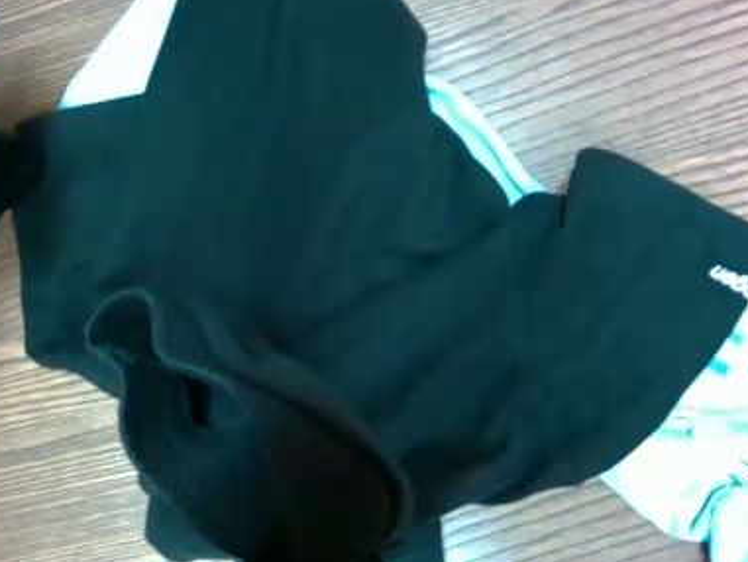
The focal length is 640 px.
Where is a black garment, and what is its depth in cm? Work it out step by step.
Pixel: (389, 350)
Endpoints: (66, 110), (516, 496)
Apparent span = √((516 - 66)² + (496 - 110)²) = 593 px
Actual span ≈ 38.2 cm
Distance from the camera = focal length × actual span / apparent span = 640 × 38.2 / 593 = 41.2 cm
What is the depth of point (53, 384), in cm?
42.8
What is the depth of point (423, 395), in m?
0.393
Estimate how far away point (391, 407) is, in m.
0.396
